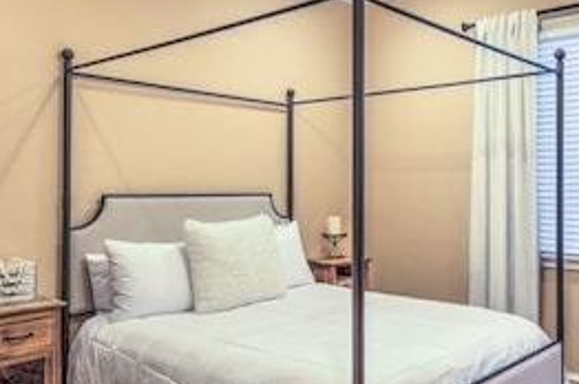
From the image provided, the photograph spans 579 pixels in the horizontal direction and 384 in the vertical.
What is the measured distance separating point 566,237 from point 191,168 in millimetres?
2346

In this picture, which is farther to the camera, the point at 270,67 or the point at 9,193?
the point at 270,67

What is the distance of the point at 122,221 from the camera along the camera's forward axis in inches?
139

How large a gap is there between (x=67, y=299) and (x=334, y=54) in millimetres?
2533

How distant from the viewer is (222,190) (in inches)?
158

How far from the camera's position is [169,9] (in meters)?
3.76

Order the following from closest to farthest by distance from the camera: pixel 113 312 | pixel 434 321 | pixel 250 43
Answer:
pixel 434 321, pixel 113 312, pixel 250 43

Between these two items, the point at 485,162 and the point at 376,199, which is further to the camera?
the point at 376,199

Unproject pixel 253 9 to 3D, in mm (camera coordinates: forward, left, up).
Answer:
(4147, 197, 1214)

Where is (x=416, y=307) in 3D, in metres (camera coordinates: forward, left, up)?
(2.96, -0.66, -0.59)

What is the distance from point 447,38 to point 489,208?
124cm

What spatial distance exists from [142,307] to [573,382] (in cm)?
246

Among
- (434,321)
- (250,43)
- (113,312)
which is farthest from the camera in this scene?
(250,43)

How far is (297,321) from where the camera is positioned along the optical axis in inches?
112

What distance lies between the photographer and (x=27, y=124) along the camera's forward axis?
329 centimetres

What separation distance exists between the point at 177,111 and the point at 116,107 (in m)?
0.37

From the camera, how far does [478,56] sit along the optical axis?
3.77m

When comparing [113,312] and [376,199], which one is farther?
[376,199]

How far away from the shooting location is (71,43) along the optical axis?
135 inches

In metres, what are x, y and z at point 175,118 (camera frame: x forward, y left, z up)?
(3.80, 0.63, 0.44)

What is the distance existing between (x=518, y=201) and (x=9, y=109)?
2731 millimetres

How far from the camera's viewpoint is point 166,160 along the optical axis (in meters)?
3.78

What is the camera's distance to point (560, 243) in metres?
2.83
